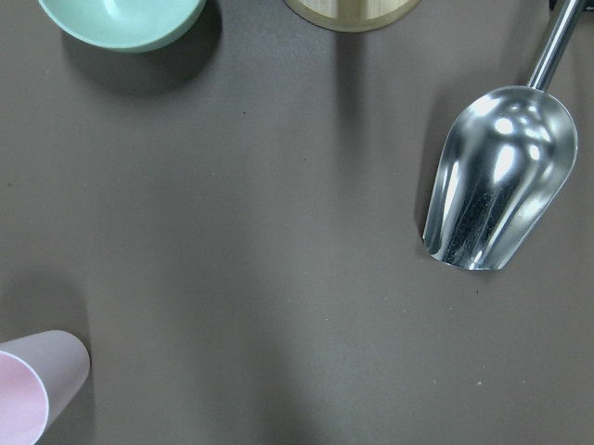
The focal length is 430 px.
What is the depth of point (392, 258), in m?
0.366
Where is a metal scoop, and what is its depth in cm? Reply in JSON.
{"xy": [497, 182], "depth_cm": 32.3}
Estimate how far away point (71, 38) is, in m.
0.361
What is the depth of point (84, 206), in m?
0.367
